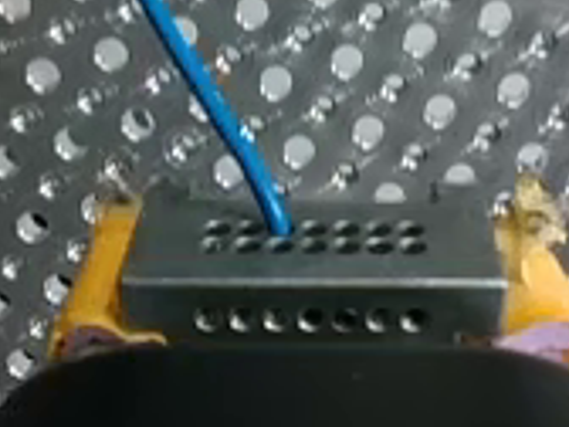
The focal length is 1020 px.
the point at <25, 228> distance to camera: 29 cm
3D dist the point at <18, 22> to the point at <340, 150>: 9 cm
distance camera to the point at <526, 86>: 28 cm
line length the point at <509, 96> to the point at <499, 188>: 3 cm
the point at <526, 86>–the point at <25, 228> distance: 15 cm
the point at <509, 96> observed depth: 28 cm
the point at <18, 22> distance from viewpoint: 27 cm
